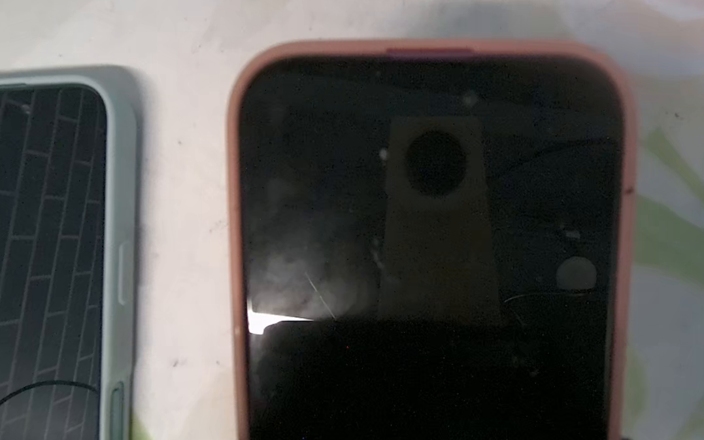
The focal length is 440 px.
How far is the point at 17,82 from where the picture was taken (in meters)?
0.155

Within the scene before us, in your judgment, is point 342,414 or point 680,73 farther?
point 680,73

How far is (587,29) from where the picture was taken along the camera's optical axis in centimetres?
13.0

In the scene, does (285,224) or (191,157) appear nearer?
(285,224)

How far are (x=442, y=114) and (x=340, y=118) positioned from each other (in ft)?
0.059

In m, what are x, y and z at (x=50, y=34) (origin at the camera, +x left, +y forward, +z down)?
(0.102, 0.168, -0.060)

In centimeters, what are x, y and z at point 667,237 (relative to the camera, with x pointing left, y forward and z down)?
(-9.5, 12.0, 0.5)

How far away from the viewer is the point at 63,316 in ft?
0.489

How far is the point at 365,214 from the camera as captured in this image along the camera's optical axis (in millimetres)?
79

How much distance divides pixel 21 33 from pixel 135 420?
129 millimetres

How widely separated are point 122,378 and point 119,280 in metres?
0.028

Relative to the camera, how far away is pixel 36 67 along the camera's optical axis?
0.550 feet

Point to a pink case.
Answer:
(426, 236)

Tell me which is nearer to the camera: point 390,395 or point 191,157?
point 390,395

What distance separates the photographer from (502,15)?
0.136 metres

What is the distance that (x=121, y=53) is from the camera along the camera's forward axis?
16.1 centimetres

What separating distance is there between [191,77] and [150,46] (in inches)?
0.73

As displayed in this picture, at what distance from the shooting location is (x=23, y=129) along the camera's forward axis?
0.510 feet
